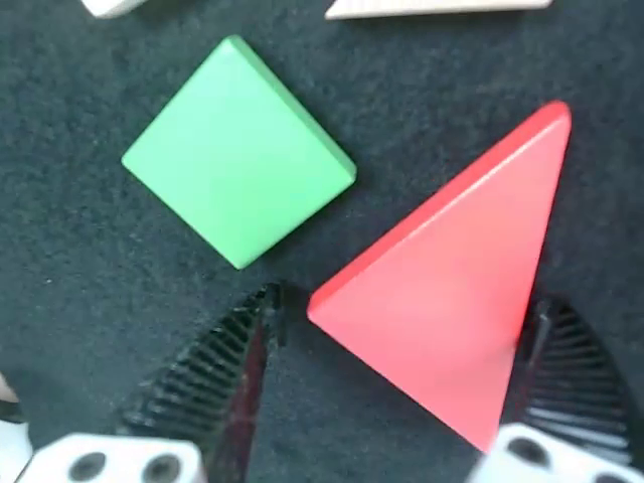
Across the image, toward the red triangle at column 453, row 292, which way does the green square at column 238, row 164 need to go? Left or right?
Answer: Right
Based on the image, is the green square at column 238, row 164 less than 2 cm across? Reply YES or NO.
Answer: NO
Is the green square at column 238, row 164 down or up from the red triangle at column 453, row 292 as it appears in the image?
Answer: Up
